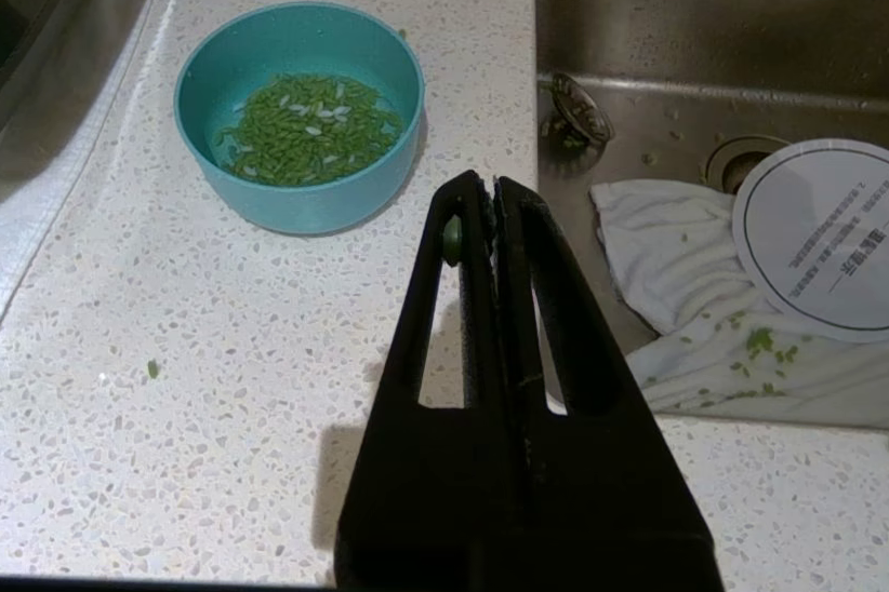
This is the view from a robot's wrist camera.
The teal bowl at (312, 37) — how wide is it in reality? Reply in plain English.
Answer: 12 cm, roughly.
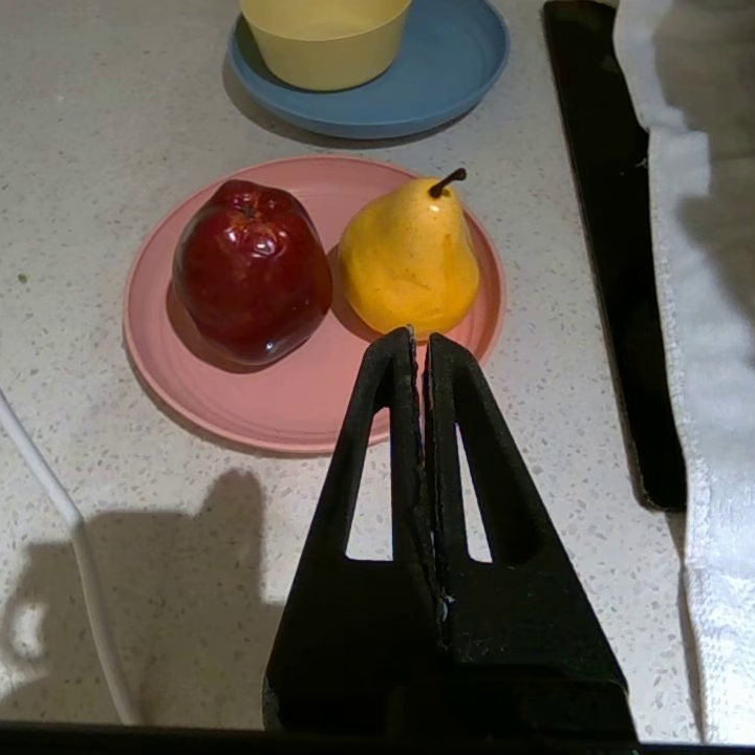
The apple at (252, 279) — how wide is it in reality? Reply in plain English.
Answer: 7 cm, roughly.
